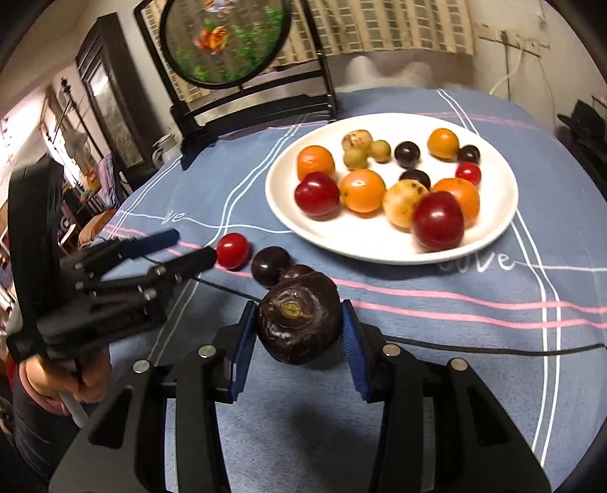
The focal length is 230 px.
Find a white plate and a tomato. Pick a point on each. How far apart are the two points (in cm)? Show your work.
White plate: pixel (493, 235), depth ≈ 11.4 cm
Tomato: pixel (232, 250), depth ≈ 19.3 cm
Offset across the image ≈ 18.4 cm
Depth offset = 19.3 − 11.4 = 7.9 cm
Distance = √(offset across the image² + depth offset²) = √(18.4² + 7.9²) = 20.0 cm
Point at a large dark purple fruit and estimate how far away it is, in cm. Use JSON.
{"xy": [299, 319], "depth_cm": 10.4}
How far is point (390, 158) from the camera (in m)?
0.244
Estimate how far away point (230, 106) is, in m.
1.060
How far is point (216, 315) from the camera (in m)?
0.178
